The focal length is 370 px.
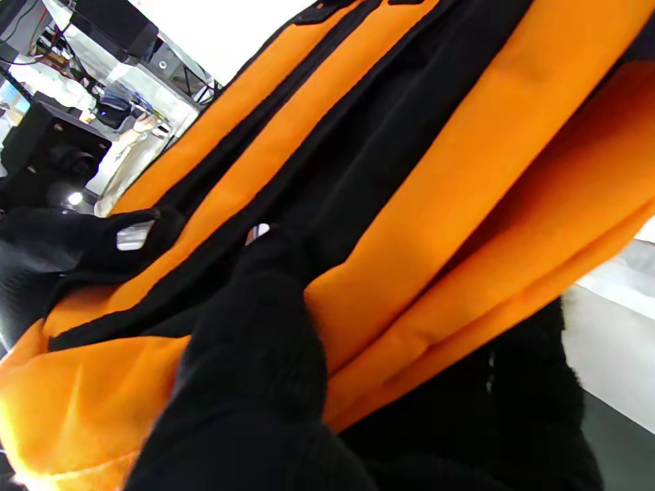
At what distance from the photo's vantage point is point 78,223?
0.16 m

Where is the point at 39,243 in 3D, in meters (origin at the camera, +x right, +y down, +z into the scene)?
(-0.119, -0.001, 0.165)

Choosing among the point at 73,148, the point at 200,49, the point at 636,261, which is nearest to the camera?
the point at 73,148

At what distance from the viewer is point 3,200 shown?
21.3 cm

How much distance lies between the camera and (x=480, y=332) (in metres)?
0.09

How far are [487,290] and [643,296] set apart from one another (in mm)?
605

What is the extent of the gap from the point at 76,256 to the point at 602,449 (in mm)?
618

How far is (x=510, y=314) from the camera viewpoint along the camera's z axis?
88 mm

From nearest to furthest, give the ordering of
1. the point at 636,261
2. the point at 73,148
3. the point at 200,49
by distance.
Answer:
1. the point at 73,148
2. the point at 636,261
3. the point at 200,49

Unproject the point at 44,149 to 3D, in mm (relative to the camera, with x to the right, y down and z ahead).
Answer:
(-151, -51, 213)

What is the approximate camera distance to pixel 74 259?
15.8 cm

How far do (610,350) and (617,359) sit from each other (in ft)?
0.05

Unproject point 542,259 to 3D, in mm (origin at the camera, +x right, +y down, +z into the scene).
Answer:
(50, 3, 83)

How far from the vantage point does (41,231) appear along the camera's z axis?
166 millimetres

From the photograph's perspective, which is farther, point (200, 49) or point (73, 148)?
point (200, 49)

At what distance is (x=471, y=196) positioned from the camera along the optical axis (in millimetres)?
85

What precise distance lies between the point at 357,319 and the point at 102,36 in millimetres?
1187

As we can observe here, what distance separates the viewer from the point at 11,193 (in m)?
0.21

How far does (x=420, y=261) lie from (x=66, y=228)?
0.493 feet

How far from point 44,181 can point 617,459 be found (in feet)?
2.17

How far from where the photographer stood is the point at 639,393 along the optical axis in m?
0.46
